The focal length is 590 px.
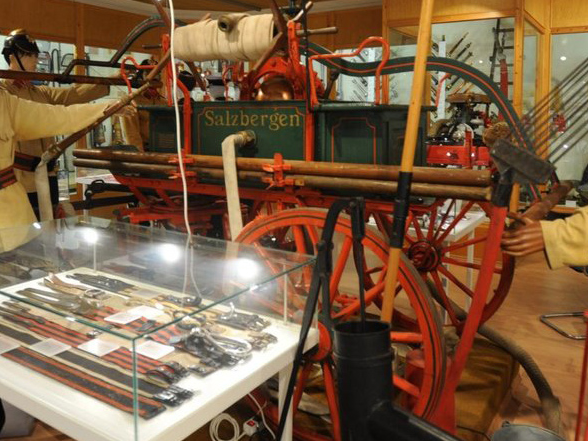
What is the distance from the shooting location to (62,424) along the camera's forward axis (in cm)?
150

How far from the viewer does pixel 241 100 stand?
3084 millimetres

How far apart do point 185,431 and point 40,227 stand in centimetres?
150

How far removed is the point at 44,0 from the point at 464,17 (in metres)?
4.78

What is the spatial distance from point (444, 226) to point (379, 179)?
1696 mm

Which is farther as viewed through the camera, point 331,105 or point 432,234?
point 432,234

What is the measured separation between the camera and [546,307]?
4.80 m

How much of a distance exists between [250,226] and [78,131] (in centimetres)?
110

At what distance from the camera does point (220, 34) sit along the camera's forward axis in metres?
2.91

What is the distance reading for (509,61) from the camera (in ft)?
18.3

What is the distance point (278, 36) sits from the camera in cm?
263

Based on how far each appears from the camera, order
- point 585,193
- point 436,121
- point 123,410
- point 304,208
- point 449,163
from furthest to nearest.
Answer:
point 585,193 > point 436,121 > point 449,163 > point 304,208 > point 123,410

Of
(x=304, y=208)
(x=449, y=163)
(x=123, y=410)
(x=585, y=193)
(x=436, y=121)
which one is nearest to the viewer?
(x=123, y=410)

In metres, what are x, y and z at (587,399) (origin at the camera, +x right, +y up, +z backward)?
(1.50, -0.91, -3.08)

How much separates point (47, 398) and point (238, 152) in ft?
5.61

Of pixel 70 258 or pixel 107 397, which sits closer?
pixel 107 397

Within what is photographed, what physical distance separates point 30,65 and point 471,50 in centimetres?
405

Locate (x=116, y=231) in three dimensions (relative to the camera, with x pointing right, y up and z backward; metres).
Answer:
(-0.78, -0.05, -2.63)

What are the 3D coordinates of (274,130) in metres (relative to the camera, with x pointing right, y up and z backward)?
(-0.10, 0.45, -2.93)

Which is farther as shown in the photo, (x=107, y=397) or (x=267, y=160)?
(x=267, y=160)

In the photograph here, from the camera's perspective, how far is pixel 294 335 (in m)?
1.97

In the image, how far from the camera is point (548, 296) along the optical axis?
16.6ft

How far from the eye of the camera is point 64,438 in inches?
115
